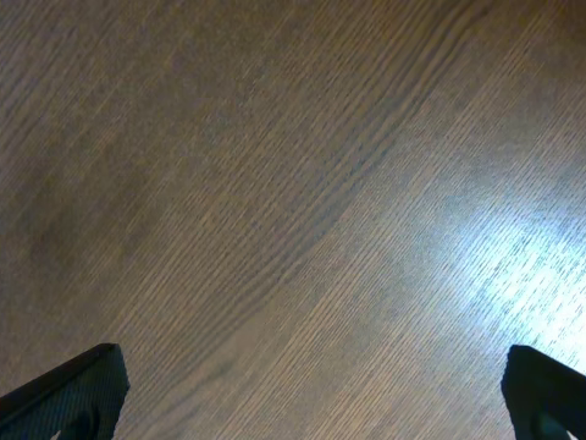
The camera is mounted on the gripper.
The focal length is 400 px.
Prompt: Report the depth value at the spot at pixel 136,413.
Response: It's 24.2cm away.

Prompt: What's the straight distance from the spot at pixel 81,373 over to the spot at pixel 136,413?
Response: About 19.1cm.

Prompt: Work out whether the spot at pixel 239,56 or the spot at pixel 81,373 is the more distant one.
Response: The spot at pixel 239,56 is the farther one.

Prompt: Can you tell how far the spot at pixel 581,314 is from the camera?
Response: Close to 25.1cm.

Prompt: Say how far the spot at pixel 313,386 is from the spot at pixel 414,413.
Response: My estimate is 6.8cm.

Prompt: Estimate how far the spot at pixel 239,56 lies from the spot at pixel 581,314 in the physical scene.
Response: ~27.3cm

Prompt: What depth would a depth sensor at the camera report for the spot at pixel 313,386?
Response: I'd estimate 24.5cm.

Prompt: Work out how far the spot at pixel 414,413 is from the camera's viewpoint.
Response: About 24.9cm from the camera.

